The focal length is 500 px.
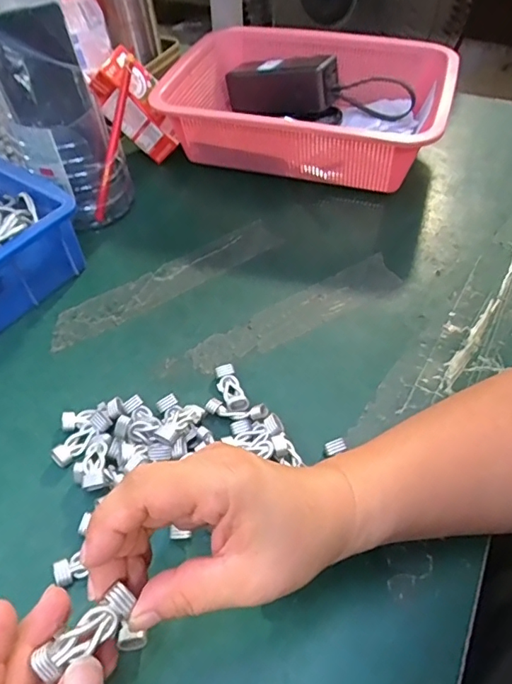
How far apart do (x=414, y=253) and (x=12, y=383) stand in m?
0.374

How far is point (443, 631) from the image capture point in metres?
0.280

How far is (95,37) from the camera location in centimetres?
56.2

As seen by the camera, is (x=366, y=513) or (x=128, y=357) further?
(x=128, y=357)

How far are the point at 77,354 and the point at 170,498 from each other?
245 millimetres

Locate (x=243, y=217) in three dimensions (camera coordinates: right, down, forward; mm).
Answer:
(-13, -130, 522)

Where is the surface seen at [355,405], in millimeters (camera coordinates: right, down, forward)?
(74, 47, 372)

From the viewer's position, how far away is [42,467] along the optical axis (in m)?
0.350

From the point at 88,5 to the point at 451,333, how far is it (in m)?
0.530

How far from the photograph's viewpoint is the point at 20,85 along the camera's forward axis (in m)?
0.435

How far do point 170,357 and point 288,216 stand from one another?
20.7cm

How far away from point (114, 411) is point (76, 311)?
0.121 meters

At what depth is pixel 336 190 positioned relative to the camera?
0.536 m

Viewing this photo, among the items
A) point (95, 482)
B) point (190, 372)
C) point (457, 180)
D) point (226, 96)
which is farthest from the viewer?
point (226, 96)

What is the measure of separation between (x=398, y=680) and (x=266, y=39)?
0.655 meters

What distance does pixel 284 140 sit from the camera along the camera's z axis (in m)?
0.501

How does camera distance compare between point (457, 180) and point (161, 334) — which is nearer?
point (161, 334)

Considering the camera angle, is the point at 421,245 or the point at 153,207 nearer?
the point at 421,245

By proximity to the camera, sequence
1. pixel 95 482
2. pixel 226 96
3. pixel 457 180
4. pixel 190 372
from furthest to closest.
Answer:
pixel 226 96 → pixel 457 180 → pixel 190 372 → pixel 95 482

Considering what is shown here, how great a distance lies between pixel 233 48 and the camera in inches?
24.31

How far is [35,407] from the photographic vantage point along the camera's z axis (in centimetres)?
38.3

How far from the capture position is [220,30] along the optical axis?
1.990ft

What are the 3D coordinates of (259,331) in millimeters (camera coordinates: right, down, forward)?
(3, -9, 419)
